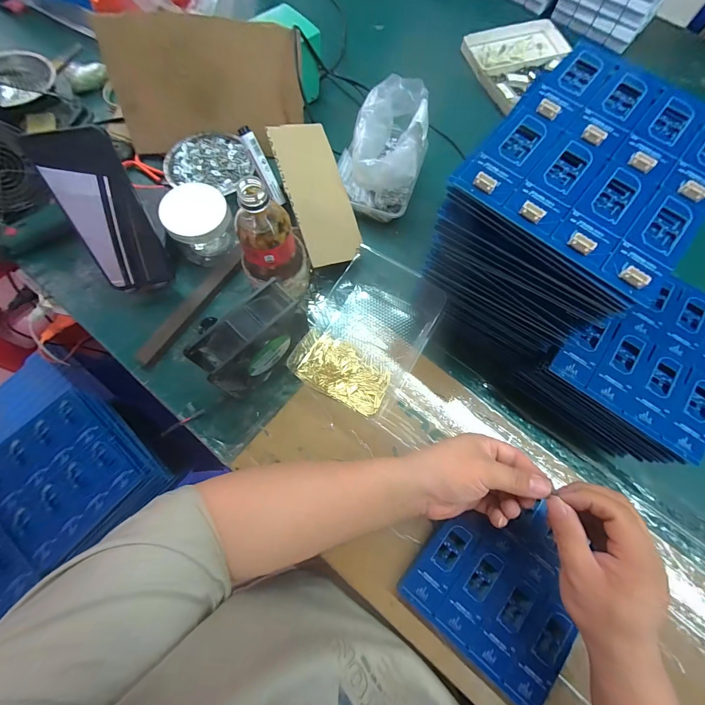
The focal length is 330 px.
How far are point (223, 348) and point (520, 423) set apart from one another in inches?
14.42

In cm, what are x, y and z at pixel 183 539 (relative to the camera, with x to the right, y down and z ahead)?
(-14.7, 16.3, 28.3)

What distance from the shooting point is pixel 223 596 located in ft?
0.938

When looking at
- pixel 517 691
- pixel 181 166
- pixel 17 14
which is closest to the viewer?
pixel 517 691

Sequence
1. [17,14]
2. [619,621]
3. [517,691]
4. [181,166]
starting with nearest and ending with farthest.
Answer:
1. [619,621]
2. [517,691]
3. [181,166]
4. [17,14]

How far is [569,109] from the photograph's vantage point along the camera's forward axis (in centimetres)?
26.5

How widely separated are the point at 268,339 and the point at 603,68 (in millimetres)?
383

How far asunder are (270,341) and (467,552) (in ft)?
1.009

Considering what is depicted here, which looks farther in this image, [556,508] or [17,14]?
[17,14]

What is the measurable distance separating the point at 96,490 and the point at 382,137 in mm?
647

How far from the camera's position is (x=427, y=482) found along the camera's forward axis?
302 millimetres

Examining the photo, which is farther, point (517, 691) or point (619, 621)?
point (517, 691)

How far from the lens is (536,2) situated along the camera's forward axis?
2.122 feet

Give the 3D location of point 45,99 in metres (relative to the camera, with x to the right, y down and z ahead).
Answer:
(-0.462, -0.381, 0.491)

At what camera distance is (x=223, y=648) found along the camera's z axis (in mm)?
228

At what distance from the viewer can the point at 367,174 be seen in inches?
16.79

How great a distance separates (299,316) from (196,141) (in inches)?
13.52

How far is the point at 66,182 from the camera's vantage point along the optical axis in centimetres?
32.4

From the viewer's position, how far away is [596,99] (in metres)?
0.268

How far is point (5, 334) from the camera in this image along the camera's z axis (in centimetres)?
112.4

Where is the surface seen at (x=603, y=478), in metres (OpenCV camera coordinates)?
(0.307, 0.154, 0.398)

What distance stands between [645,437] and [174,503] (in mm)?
465

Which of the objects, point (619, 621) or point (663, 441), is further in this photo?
point (663, 441)
